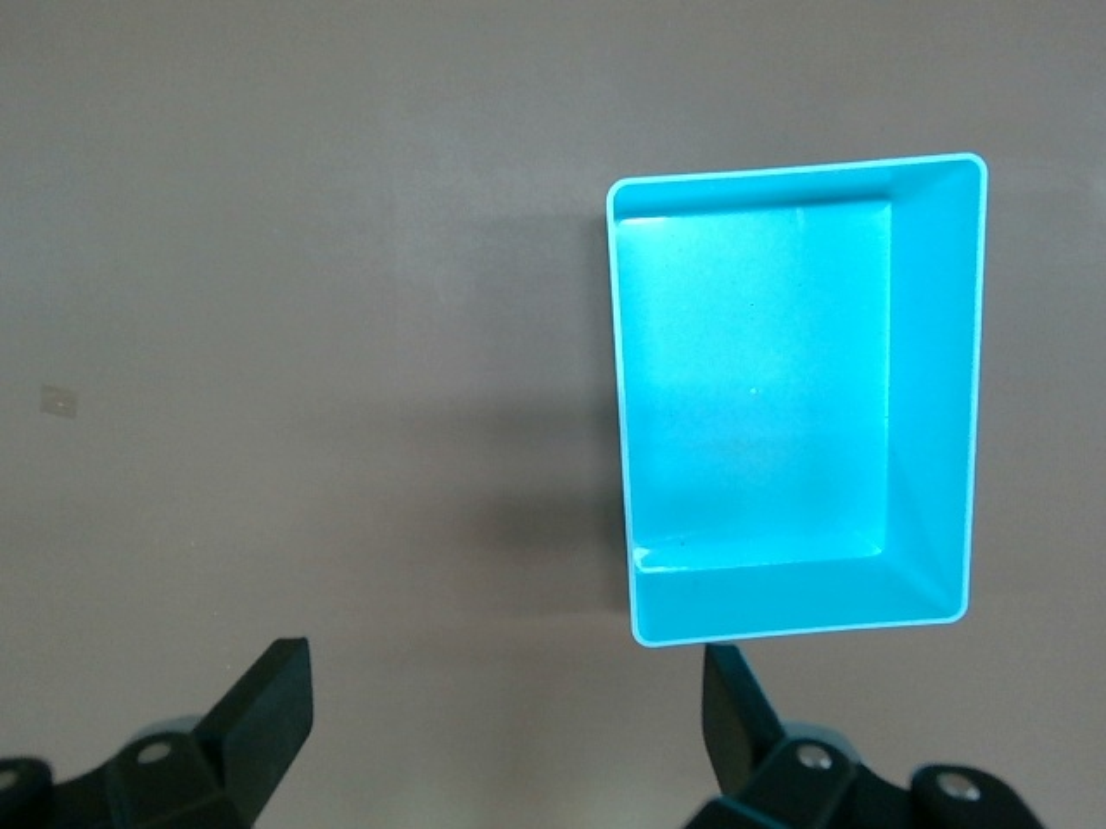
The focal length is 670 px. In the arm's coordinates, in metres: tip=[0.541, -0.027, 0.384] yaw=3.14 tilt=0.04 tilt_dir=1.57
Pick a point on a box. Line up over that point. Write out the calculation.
Box: pixel (939, 398)
Where the gripper would land: (539, 416)
Gap right in the picture ≈ 0.290 m
Gap up in the picture ≈ 0.019 m
Picture right, in the arm's axes = (cos(yaw), sin(yaw)) = (cos(3.14), sin(3.14)) = (-1.000, 0.002)
Picture up, in the arm's axes = (-sin(yaw), cos(yaw)) = (-0.002, -1.000)
Move = gap right · picture right + gap up · picture up = 0.290 · (-1.000, 0.002) + 0.019 · (-0.002, -1.000) = (-0.290, -0.018) m
New position = tip + move = (0.541, -0.027) + (-0.290, -0.018) = (0.251, -0.045) m
Length of the move = √((-0.290)² + (-0.018)²) = 0.291 m
Lined up before the move (within 0.02 m)? 0.291 ≥ 0.02, so no
